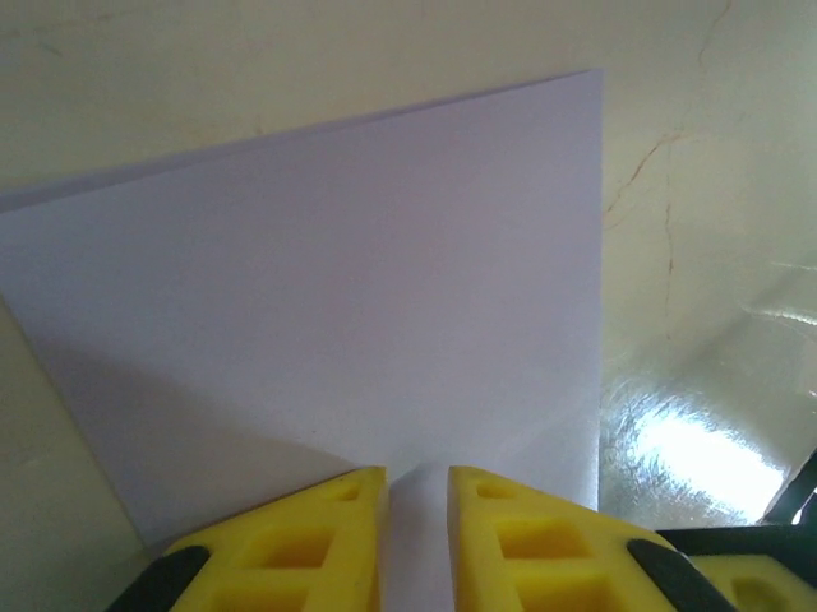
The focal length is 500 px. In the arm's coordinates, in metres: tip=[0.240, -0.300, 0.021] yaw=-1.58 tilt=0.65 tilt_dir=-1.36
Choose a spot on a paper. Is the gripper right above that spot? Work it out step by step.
Paper: pixel (273, 315)
Where the gripper would land: (402, 478)
Gap right in the image ≈ -0.022 m
Gap up in the image ≈ 0.039 m
Image right, in the arm's axes = (cos(yaw), sin(yaw)) = (cos(-1.58), sin(-1.58)) = (-0.009, -1.000)
Image up, in the arm's axes = (-sin(yaw), cos(yaw)) = (1.000, -0.009)
Move = gap right * image right + gap up * image up = -0.022 * (-0.009, -1.000) + 0.039 * (1.000, -0.009) = (0.039, 0.022) m
Goal = tip + move = (0.240, -0.300) + (0.039, 0.022) = (0.279, -0.278) m
Length of the move = sqrt(0.039^2 + 0.022^2) = 0.045 m
Lined up (within 0.02 m)? 0.045 >= 0.02, so no
